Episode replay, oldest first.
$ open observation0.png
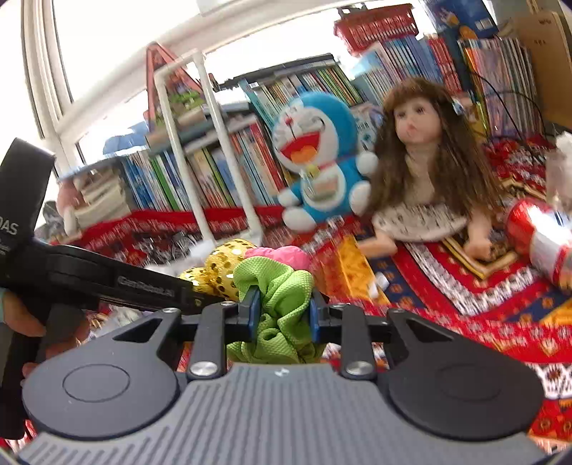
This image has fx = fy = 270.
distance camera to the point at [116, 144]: 695 mm
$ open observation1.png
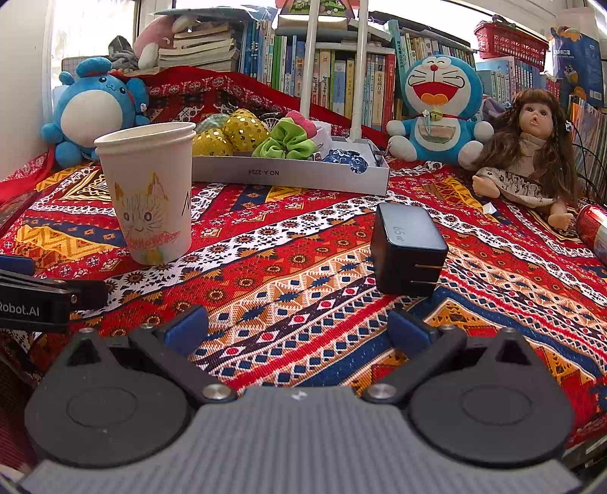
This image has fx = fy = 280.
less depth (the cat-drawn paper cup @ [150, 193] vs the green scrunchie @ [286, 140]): the cat-drawn paper cup
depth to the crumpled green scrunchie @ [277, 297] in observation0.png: 121 mm
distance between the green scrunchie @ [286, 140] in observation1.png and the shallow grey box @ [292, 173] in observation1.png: 55 mm
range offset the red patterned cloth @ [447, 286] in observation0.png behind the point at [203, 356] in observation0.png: 177 mm
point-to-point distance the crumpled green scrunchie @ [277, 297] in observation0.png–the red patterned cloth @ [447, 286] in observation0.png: 213 mm
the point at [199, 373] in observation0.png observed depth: 54 mm
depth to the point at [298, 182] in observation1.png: 325 mm
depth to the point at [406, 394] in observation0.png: 44 mm
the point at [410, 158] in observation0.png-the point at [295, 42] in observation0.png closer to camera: the point at [410, 158] in observation0.png
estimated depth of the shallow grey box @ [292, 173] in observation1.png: 321 mm
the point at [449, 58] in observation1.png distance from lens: 408 mm
